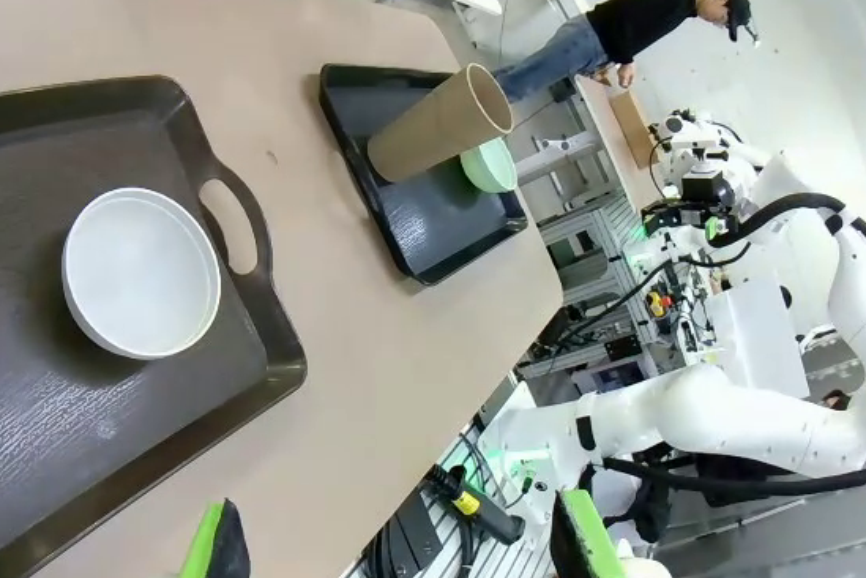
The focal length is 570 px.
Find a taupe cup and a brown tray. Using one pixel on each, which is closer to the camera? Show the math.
Taupe cup: pixel (467, 111), depth ≈ 56.2 cm
Brown tray: pixel (63, 428), depth ≈ 30.3 cm
Depths: 30.3 < 56.2
Answer: brown tray
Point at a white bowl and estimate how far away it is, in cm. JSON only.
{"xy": [141, 270], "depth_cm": 36.0}
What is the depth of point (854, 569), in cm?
272.6
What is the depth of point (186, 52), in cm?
46.2
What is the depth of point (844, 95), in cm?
309.5
